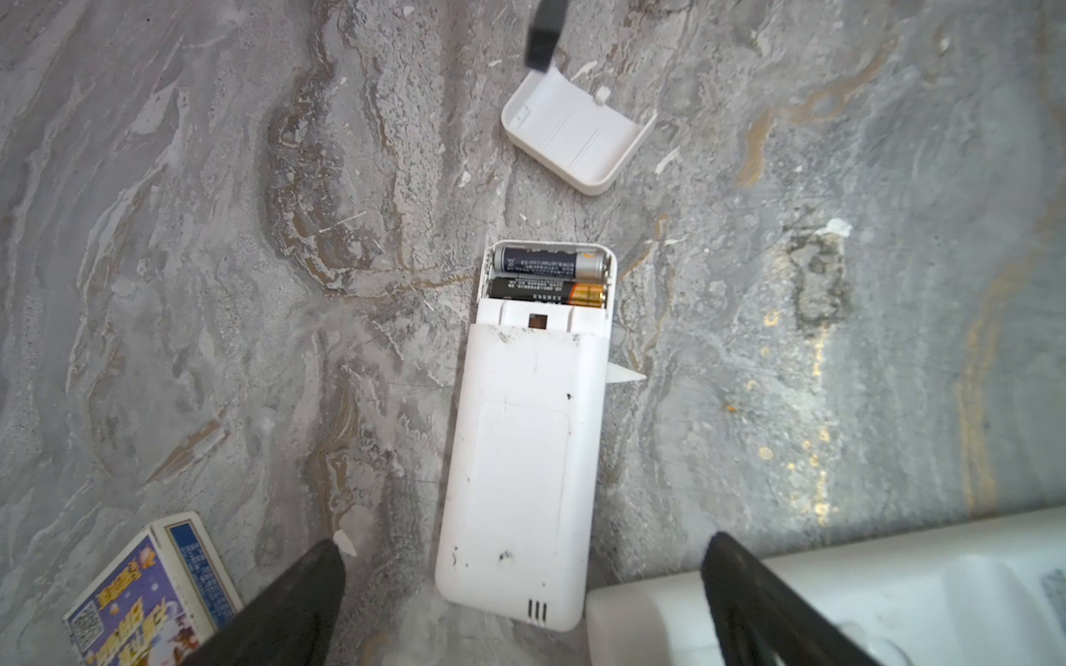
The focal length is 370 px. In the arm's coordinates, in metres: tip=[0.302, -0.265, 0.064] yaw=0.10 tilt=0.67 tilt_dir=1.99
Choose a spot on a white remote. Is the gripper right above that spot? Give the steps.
White remote: at (519, 462)
Where the gripper would land: (542, 521)
Error right in the image ≈ -0.007 m
Error up in the image ≈ 0.018 m
Image right, in the arm's axes = (cos(yaw), sin(yaw)) = (cos(0.10), sin(0.10)) = (0.995, 0.100)
Image up, in the arm's axes = (-sin(yaw), cos(yaw)) = (-0.100, 0.995)
Move = error right × image right + error up × image up = -0.007 × (0.995, 0.100) + 0.018 × (-0.100, 0.995) = (-0.009, 0.017) m
Target = tip + move = (0.302, -0.265) + (-0.009, 0.017) = (0.293, -0.248) m
Length of the move = √((-0.009)² + 0.017²) = 0.019 m
Lined up (within 0.02 m)? 0.019 < 0.02, so yes
